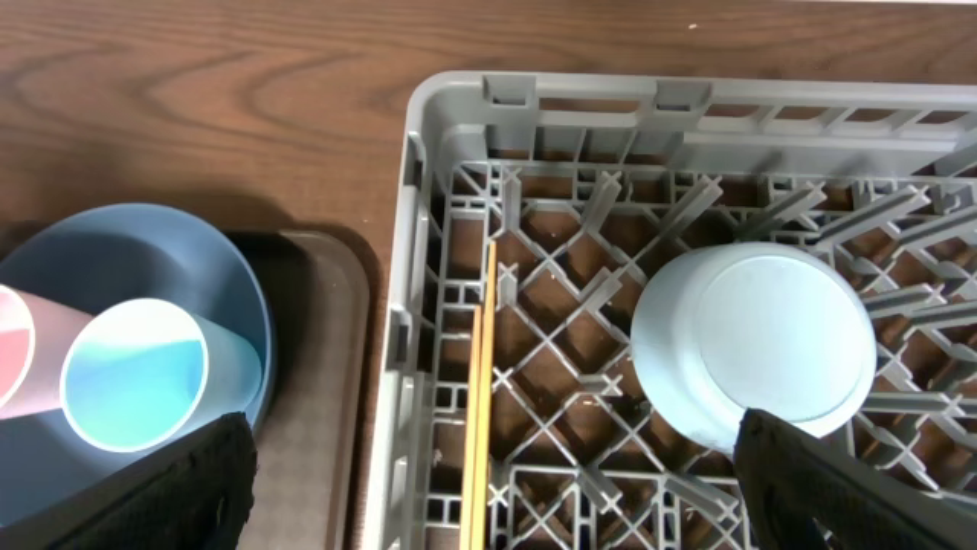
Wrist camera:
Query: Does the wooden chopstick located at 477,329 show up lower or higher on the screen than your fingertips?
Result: higher
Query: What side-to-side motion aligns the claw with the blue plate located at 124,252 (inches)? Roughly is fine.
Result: left by 10
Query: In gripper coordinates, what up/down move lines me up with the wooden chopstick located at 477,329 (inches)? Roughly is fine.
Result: down by 4
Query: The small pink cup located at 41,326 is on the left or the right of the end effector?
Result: left
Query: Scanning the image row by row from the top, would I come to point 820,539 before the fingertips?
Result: no
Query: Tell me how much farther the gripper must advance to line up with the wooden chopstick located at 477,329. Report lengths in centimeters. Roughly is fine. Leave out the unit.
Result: 20
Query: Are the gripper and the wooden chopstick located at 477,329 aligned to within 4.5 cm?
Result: no
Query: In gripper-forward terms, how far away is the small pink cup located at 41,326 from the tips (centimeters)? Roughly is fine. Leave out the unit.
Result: 16
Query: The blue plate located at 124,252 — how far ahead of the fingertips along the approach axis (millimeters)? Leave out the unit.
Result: 246
